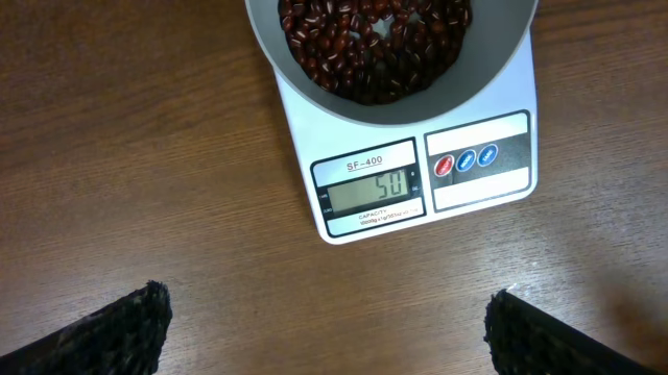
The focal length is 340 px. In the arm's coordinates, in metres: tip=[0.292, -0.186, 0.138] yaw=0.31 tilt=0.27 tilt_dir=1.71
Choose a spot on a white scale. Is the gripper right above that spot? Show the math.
White scale: at (395, 177)
Spot straight below the gripper: (324, 201)
Offset right in the picture ≈ 0.045 m
Offset up in the picture ≈ 0.016 m
Picture right, in the arm's axes = (cos(yaw), sin(yaw)) = (cos(0.31), sin(0.31)) = (0.952, 0.305)
Picture up, in the arm's axes = (-sin(yaw), cos(yaw)) = (-0.305, 0.952)
Move = offset right * picture right + offset up * picture up = 0.045 * (0.952, 0.305) + 0.016 * (-0.305, 0.952) = (0.038, 0.029) m
New position = tip + move = (0.292, -0.186) + (0.038, 0.029) = (0.330, -0.157) m
Distance to move = sqrt(0.038^2 + 0.029^2) = 0.048 m
Lined up (within 0.02 m)? 0.048 >= 0.02, so no
